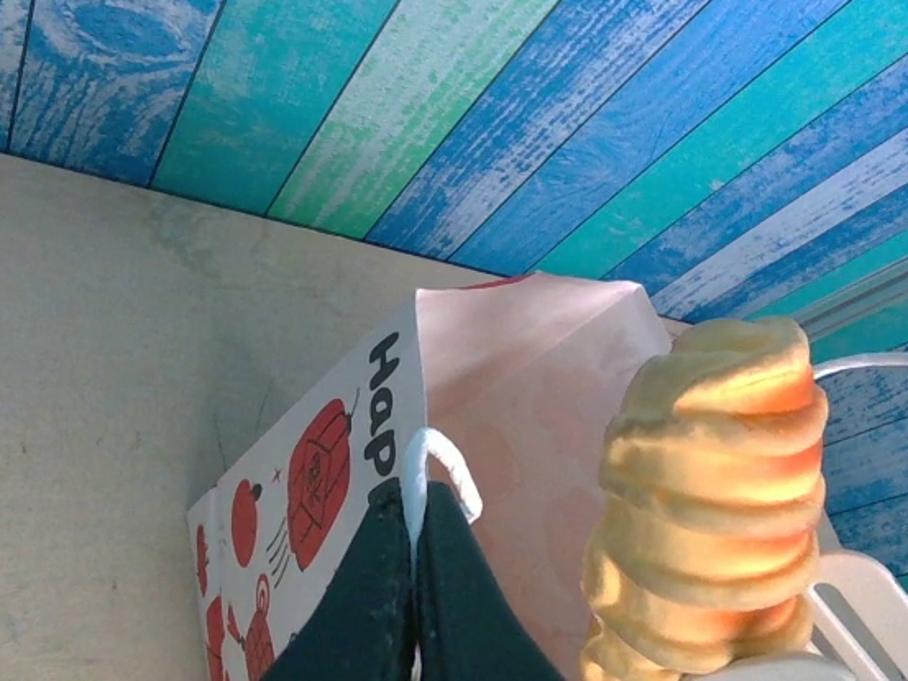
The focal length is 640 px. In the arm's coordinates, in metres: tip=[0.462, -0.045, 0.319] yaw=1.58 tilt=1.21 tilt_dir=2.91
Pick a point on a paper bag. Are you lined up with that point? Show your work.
Paper bag: pixel (521, 366)
Where the gripper would land, going straight down: below the picture
Gap right in the picture ≈ 0.121 m
Gap up in the picture ≈ 0.121 m
Picture right, in the arm's axes = (cos(yaw), sin(yaw)) = (cos(1.58), sin(1.58)) = (-0.009, 1.000)
Picture up, in the arm's axes = (-sin(yaw), cos(yaw)) = (-1.000, -0.009)
Move = gap right · picture right + gap up · picture up = 0.121 · (-0.009, 1.000) + 0.121 · (-1.000, -0.009) = (-0.122, 0.120) m
Target = tip + move = (0.462, -0.045) + (-0.122, 0.120) = (0.340, 0.075) m
Distance to move = √((-0.122)² + 0.120²) = 0.171 m
Lined up (within 0.02 m)? 0.171 ≥ 0.02, so no
